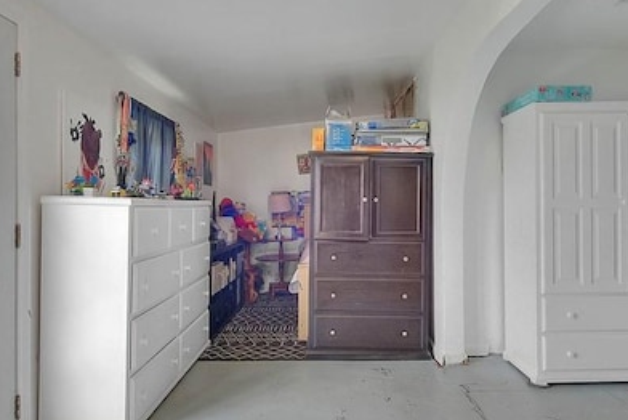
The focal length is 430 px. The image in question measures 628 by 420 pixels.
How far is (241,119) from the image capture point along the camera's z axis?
209 inches

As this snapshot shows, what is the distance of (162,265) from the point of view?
2621 millimetres

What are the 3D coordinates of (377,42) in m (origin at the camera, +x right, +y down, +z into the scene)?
(0.46, -1.20, 3.04)

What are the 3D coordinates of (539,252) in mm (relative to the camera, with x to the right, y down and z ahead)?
(1501, 278, 2802)

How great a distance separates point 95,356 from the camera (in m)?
2.21

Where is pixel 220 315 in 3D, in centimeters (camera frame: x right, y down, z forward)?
(-88, 99, 415)

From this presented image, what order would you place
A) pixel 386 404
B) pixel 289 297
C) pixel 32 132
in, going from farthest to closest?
pixel 289 297
pixel 386 404
pixel 32 132

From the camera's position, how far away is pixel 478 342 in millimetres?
3390

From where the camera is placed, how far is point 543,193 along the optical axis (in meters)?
2.77

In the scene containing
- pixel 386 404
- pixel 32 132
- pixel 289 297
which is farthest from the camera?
pixel 289 297

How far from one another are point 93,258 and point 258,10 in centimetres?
157

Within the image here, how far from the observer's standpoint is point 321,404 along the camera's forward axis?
103 inches

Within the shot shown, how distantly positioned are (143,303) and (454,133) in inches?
91.3

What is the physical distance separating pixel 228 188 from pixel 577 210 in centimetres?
434

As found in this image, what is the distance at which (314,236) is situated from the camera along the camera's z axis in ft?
11.4

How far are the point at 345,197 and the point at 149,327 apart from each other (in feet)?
5.64

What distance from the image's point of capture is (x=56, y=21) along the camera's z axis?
2.34 meters

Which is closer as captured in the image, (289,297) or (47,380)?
(47,380)

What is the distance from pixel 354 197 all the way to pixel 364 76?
1.22 metres

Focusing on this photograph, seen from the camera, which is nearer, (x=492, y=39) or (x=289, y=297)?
(x=492, y=39)

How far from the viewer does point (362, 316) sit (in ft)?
11.3

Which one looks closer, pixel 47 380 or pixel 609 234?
pixel 47 380

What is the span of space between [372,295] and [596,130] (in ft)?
6.46
